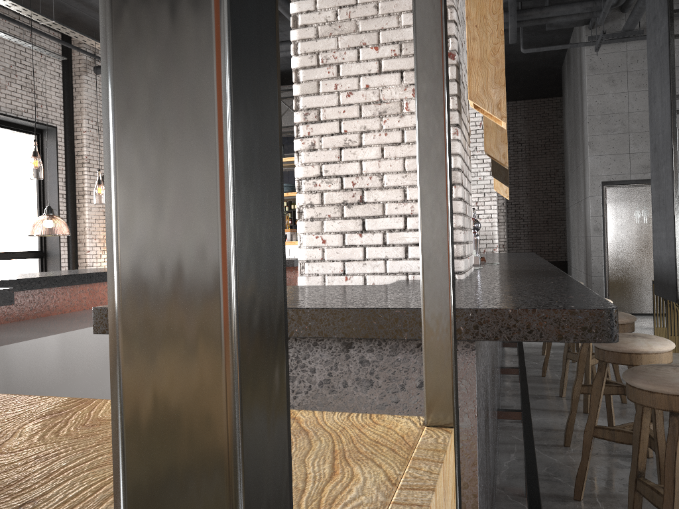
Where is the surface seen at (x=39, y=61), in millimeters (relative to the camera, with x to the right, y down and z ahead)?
(-4907, -2965, 9615)

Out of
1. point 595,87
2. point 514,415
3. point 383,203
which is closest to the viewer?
point 383,203

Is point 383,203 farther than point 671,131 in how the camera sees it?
No

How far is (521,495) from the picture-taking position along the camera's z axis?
2882mm

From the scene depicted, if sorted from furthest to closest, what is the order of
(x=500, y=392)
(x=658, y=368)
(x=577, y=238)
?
(x=577, y=238), (x=500, y=392), (x=658, y=368)

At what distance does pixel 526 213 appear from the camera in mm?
15976

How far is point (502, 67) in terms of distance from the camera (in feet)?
6.68

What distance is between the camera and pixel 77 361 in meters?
3.78

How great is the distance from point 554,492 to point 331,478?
276 centimetres

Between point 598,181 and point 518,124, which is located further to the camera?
point 518,124

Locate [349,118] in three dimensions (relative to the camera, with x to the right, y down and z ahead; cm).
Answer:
(5, -61, 287)

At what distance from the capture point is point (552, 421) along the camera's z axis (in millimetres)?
4012

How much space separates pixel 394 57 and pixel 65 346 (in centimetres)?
266

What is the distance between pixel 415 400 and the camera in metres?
1.70

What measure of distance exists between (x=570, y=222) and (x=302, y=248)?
1045 cm

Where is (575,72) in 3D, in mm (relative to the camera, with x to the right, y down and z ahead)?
(4197, -3018, 10438)

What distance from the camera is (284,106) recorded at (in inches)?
490

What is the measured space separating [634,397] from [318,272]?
1.48m

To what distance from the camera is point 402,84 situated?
9.15ft

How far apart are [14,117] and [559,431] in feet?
29.0

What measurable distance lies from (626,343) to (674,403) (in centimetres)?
73

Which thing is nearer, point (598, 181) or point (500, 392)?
point (500, 392)

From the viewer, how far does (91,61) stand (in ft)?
33.8
